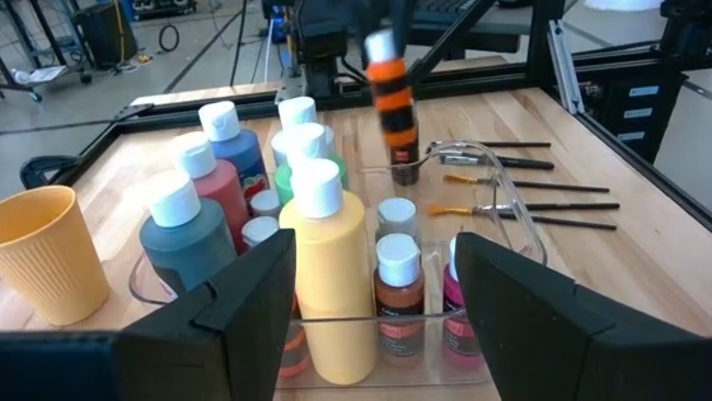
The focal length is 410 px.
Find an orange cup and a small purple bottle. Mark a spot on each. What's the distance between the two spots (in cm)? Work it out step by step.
Orange cup: pixel (43, 261), depth ≈ 32.0 cm
Small purple bottle: pixel (235, 141), depth ≈ 31.8 cm
Offset across the image ≈ 17.8 cm
Depth offset = 32.0 - 31.8 = 0.2 cm
Straight-line distance = √(offset across the image² + depth offset²) = √(17.8² + 0.2²) = 17.8 cm
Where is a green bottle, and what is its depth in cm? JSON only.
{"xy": [308, 147], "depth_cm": 25.6}
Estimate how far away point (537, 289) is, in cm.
7.2
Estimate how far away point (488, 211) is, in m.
0.43
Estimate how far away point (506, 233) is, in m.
0.40
